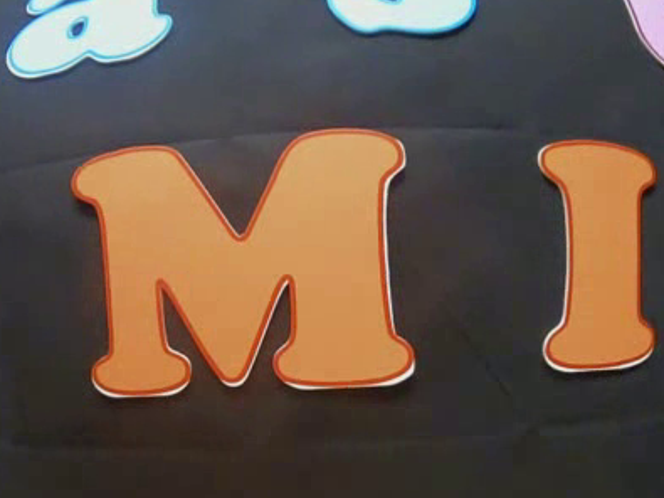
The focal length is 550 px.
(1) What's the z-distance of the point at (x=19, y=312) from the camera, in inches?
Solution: about 21.3 in
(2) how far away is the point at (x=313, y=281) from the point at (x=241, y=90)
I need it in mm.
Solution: about 254 mm
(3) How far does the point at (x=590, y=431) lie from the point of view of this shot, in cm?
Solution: about 55.5 cm
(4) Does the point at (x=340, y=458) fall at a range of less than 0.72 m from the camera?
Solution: yep
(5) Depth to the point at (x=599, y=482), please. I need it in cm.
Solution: about 55.3 cm
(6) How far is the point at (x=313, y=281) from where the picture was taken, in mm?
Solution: about 547 mm
